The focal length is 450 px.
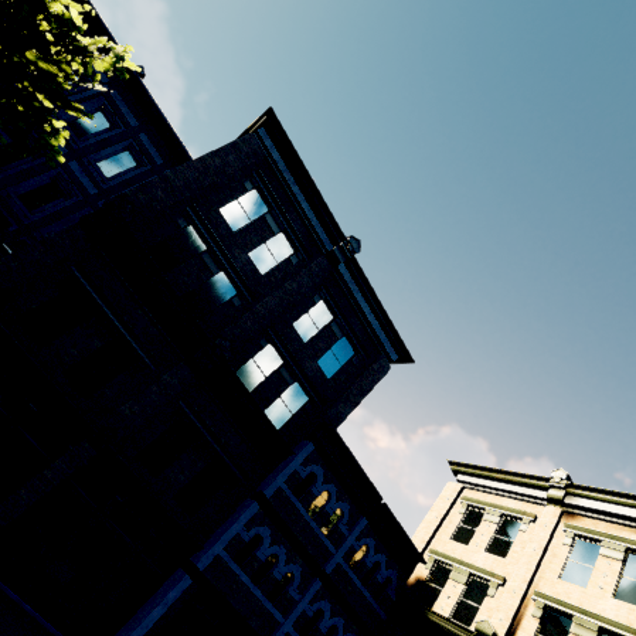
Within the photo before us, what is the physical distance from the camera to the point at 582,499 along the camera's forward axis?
674 inches

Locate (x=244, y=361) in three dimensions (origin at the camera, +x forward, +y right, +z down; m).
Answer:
(16.25, -2.56, 1.60)

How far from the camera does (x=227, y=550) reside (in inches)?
568

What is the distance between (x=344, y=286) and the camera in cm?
1913

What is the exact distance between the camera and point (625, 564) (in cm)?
1461

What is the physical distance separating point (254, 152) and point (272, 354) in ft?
24.4

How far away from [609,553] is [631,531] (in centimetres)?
118

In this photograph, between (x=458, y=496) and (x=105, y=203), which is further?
(x=458, y=496)

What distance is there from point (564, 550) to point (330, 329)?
12.3 m

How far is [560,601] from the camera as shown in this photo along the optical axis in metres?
14.5

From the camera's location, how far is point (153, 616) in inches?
508

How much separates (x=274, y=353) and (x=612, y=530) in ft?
46.6

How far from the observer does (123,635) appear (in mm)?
12708

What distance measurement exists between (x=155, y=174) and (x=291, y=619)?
17.6 meters

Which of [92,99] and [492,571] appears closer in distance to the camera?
[492,571]

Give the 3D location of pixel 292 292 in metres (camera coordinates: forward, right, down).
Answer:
(17.41, -0.91, -0.92)

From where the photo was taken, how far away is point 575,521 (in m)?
16.8

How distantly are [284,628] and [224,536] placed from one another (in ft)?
13.4

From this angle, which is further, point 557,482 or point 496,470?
point 496,470

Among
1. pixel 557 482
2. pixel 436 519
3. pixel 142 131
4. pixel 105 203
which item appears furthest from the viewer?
pixel 436 519

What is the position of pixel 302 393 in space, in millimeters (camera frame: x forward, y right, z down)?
(17583, -557, 2958)

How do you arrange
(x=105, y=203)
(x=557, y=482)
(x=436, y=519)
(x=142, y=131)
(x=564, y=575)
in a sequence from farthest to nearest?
(x=436, y=519) → (x=142, y=131) → (x=557, y=482) → (x=564, y=575) → (x=105, y=203)

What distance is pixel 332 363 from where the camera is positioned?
1853cm
